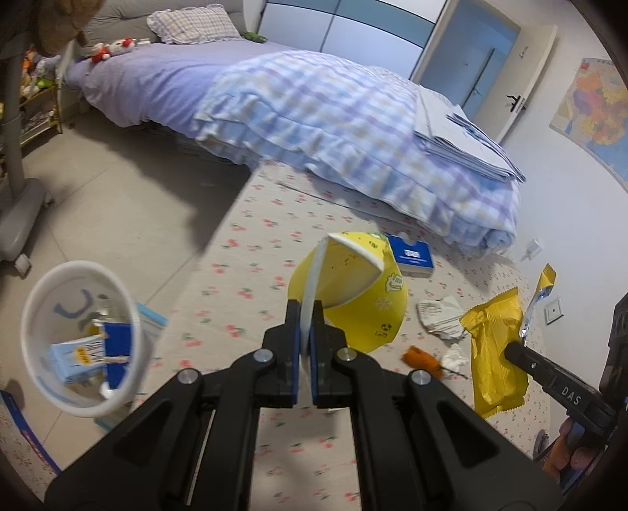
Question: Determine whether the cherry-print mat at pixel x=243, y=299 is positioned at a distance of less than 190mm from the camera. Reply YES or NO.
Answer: NO

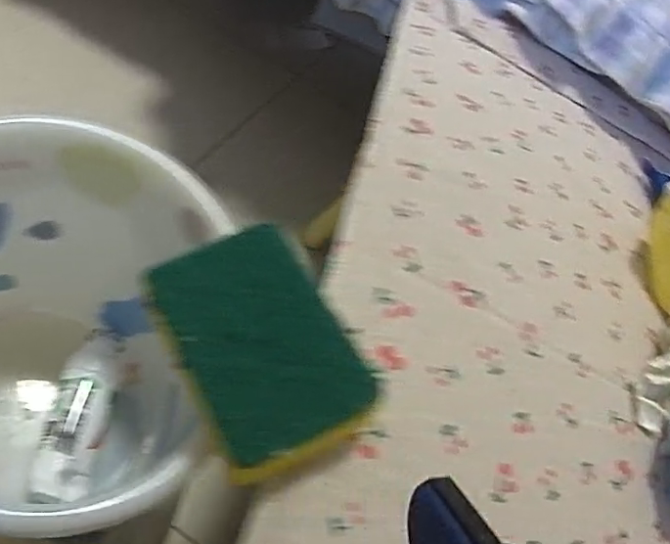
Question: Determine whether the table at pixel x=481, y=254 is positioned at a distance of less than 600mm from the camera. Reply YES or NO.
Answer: YES

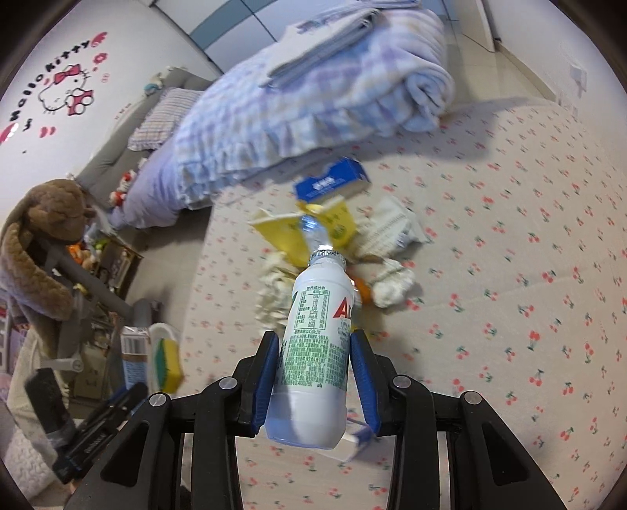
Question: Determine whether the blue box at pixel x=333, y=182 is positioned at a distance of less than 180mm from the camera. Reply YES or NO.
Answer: NO

